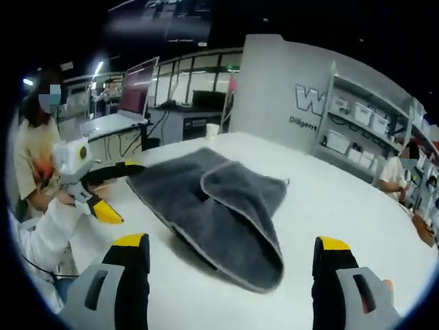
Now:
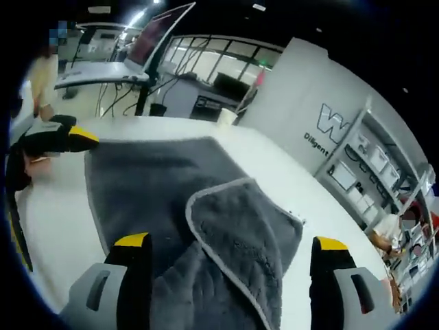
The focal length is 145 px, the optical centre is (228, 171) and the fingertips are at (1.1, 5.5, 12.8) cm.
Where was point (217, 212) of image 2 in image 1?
[219, 182]
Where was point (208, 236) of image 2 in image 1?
[216, 193]
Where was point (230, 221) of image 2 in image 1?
[227, 184]
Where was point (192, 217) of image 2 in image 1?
[205, 187]
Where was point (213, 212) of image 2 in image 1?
[216, 183]
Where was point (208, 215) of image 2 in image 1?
[213, 185]
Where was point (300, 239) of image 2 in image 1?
[284, 191]
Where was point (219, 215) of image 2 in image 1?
[220, 183]
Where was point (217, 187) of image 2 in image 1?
[214, 168]
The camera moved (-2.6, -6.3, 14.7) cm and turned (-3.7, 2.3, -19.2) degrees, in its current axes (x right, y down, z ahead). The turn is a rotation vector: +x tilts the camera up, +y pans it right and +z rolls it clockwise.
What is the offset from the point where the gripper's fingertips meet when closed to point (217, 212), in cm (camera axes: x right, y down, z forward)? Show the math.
Same point in image 1: (219, 182)
Lens distortion: small
With the camera's turn undone = (219, 182) rotated by (3.7, -2.3, 19.2) degrees = (212, 168)
Disparity in y = 168 - 212 = -44 px
Pixels from centre = 168 - 171 = -3 px
Depth = (focal length * move down - pixels from centre * move ahead) / disparity = (145 * (-6.3) - (-3) * 14.7) / (-44) = (-913.5 - (-44.1)) / (-44) = -869.4 / (-44) = 19.8 cm
Right of the camera = (x - centre x) * depth / focal length = (217 - 228) * 19.8 / 145 = -1.5 cm
Down from the camera = (y - centre y) * depth / focal length = (212 - 171) * 19.8 / 145 = 5.6 cm
From the fingertips = (right, down, depth) - fingertips = (-1.5, 5.6, 19.8) - (1.1, 5.5, 12.8) = (-2.6, 0.1, 7.0) cm
Between the fingers? no
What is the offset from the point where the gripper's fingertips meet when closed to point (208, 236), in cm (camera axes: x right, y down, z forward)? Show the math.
Same point in image 1: (216, 193)
Lens distortion: too large to triangulate
Estimated depth ~ 16.0 cm
Right of the camera ~ -2.4 cm
Down from the camera ~ 7.8 cm
From the fingertips = (right, down, depth) - fingertips = (-2.4, 7.8, 16.0) - (1.1, 5.5, 12.8) = (-3.5, 2.3, 3.2) cm
Between the fingers? no
